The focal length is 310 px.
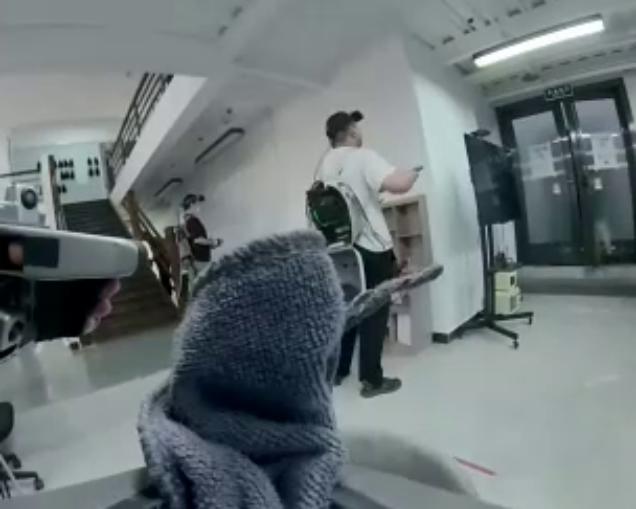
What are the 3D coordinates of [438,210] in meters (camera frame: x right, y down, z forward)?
(1.090, -0.405, 2.893)

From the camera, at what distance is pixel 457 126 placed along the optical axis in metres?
3.373

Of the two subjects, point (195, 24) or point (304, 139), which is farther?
point (304, 139)

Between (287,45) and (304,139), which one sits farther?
(304,139)

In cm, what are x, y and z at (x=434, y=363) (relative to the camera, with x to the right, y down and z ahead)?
(98.9, 87.6, 253.7)

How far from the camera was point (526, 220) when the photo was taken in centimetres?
474.7

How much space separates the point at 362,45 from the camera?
3035mm

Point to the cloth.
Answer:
[245,386]

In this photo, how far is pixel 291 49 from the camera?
2857 mm

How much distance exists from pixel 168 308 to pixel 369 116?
11.656 ft

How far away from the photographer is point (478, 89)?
13.675ft

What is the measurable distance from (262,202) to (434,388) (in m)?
3.396

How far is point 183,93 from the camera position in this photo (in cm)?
302.7

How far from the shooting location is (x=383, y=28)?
279.6 cm

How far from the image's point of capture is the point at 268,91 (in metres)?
3.714

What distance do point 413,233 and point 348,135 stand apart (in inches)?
47.68

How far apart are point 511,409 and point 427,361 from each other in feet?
3.097

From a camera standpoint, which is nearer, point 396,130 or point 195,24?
point 195,24
